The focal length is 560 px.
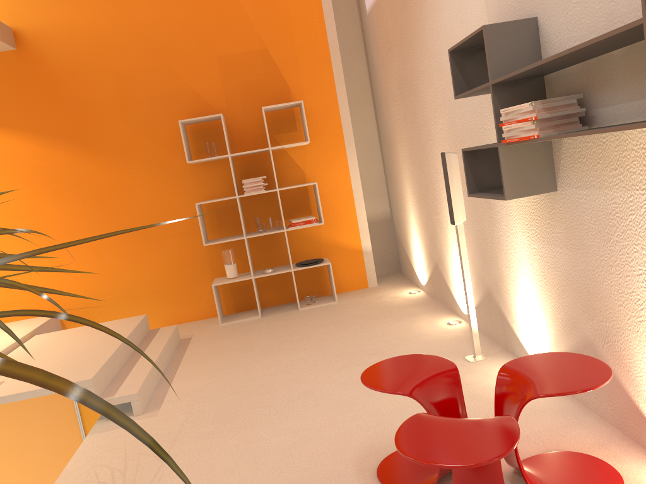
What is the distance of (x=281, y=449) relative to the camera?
281 cm

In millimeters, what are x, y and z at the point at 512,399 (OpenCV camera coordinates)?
(715, 594, 2111)

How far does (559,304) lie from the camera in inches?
109

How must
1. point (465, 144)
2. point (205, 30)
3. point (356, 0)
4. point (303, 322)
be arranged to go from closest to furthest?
point (465, 144), point (303, 322), point (205, 30), point (356, 0)

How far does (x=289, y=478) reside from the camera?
2.53 meters

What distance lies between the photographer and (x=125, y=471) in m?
2.86

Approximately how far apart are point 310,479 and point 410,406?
0.77 meters

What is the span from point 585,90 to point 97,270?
4.88 metres

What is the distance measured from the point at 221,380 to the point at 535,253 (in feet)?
7.48

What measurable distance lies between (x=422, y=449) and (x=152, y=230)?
4.52 meters

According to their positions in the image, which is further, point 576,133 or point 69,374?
point 69,374

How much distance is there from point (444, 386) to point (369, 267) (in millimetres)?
3723

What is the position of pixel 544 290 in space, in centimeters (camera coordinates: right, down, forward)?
(116, 25, 292)

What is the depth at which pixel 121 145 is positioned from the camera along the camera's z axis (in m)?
5.56

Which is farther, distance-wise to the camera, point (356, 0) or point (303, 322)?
point (356, 0)

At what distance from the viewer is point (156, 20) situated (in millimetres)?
5464

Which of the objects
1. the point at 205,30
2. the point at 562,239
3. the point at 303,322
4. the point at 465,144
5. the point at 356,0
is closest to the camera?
the point at 562,239

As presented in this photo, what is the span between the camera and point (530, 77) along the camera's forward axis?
247 centimetres

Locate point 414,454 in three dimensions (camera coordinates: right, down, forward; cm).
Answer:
(28, 65, 170)

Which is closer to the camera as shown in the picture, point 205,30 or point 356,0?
point 205,30

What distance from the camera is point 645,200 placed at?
2.01 m

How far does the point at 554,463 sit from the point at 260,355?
2511 millimetres

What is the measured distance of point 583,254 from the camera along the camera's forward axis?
97.5 inches
